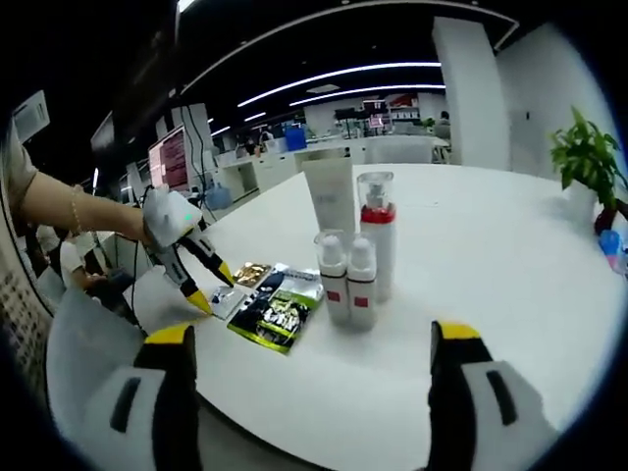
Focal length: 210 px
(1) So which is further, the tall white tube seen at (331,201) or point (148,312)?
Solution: Point (148,312).
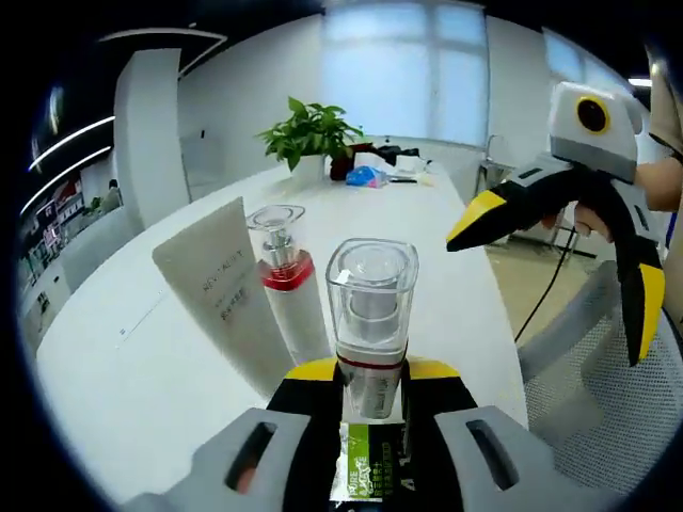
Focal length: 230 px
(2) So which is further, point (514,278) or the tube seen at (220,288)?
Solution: Point (514,278).
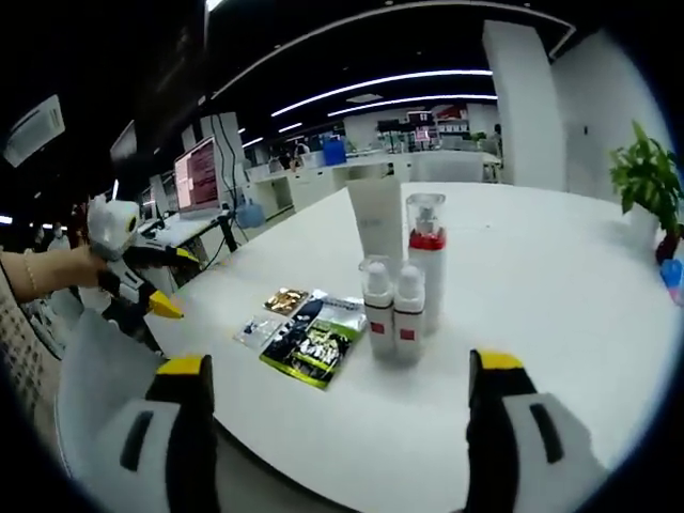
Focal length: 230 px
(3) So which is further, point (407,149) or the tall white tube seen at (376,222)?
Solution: Point (407,149).
